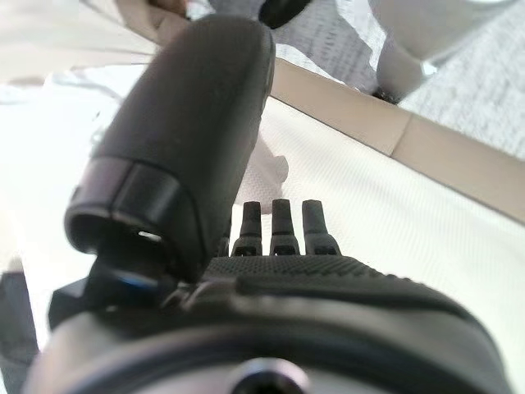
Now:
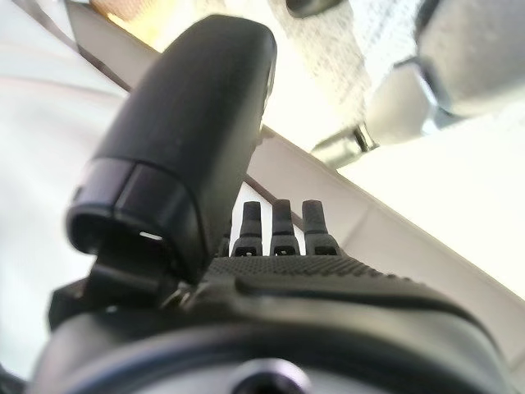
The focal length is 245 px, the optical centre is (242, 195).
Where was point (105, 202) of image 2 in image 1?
on the gripper
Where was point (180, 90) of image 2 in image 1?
on the gripper
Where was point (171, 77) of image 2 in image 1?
on the gripper
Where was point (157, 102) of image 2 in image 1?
on the gripper
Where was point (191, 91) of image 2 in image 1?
on the gripper
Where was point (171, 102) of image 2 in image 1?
on the gripper
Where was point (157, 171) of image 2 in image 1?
on the gripper
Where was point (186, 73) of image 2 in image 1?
on the gripper
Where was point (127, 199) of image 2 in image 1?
on the gripper
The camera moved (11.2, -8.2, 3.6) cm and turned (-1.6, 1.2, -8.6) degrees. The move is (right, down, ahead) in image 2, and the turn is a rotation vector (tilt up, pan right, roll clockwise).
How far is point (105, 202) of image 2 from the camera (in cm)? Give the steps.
Same point in image 1: it moves with the camera, so can't triangulate
Depth by eye ≈ 5.1 cm
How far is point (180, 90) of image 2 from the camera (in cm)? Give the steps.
Same point in image 1: it moves with the camera, so can't triangulate
Depth by eye ≈ 6.2 cm
